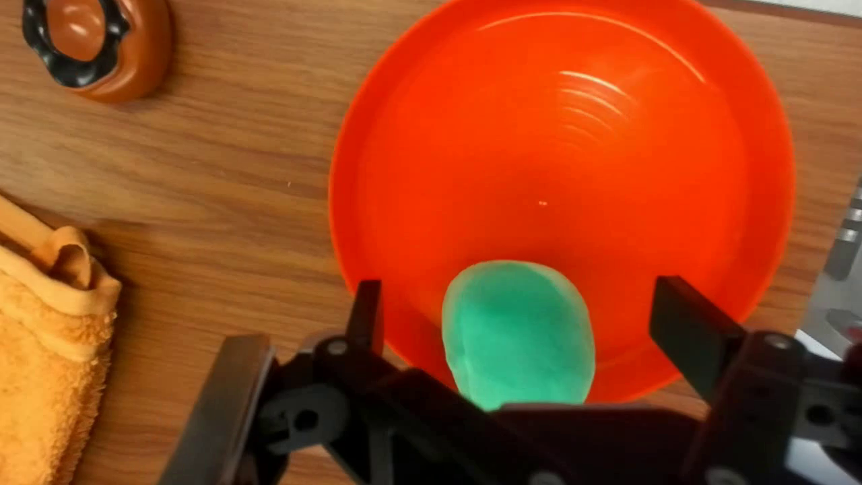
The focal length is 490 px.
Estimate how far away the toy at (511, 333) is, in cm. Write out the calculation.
True size ≈ 5.7 cm
Endpoints: (442, 339), (590, 328)
Size in pixels = √((590 - 442)² + (339 - 328)²) = 148 px
Distance from the camera = focal length × true size / size in pixels = 490 × 5.7 / 148 = 18.9 cm
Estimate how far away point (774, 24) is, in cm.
19.8
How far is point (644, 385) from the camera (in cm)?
22.3
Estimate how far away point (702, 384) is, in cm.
13.4
